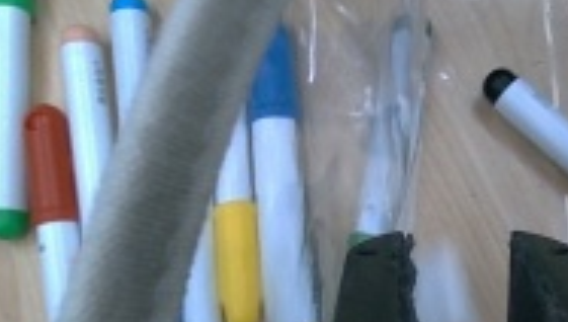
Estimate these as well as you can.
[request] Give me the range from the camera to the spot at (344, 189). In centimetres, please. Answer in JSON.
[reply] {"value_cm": 25.4}
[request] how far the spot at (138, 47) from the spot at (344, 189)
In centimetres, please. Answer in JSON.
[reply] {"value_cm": 9.5}
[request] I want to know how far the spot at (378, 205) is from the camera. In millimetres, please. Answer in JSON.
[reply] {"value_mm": 238}
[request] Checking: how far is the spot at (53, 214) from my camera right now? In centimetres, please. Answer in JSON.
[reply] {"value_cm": 25.5}
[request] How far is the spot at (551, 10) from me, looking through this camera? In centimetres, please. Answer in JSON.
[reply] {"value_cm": 26.0}
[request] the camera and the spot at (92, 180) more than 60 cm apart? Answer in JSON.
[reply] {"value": false}
